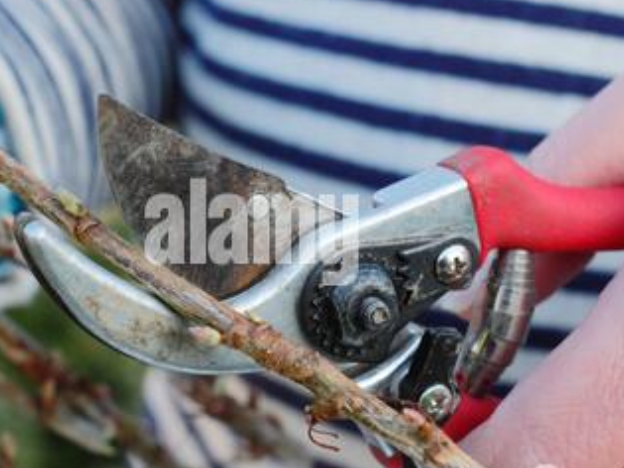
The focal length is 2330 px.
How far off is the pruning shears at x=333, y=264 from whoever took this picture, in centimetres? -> 51.0cm.
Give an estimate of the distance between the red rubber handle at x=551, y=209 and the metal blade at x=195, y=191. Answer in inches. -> 3.4in.
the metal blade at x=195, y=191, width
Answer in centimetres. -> 2.5cm.
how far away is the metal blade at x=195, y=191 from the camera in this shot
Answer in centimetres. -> 49.3cm.
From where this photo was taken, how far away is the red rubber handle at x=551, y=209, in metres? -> 0.528m.
